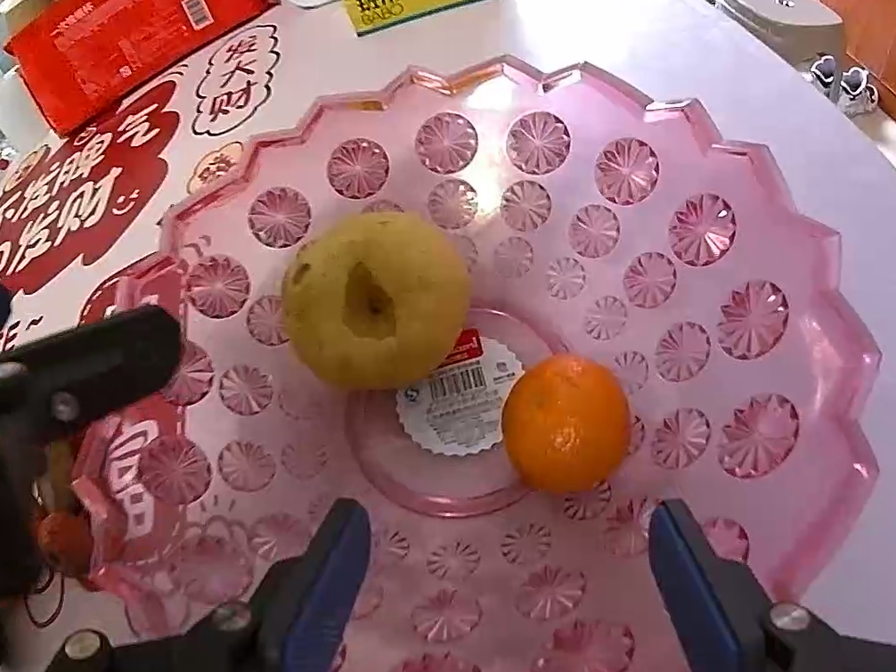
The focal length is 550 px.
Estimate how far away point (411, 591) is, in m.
0.17
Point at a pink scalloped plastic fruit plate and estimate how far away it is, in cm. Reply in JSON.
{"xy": [509, 631], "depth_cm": 14.7}
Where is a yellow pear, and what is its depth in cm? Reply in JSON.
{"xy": [375, 297], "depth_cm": 18.6}
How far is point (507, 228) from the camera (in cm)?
23.8
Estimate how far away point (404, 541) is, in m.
0.19
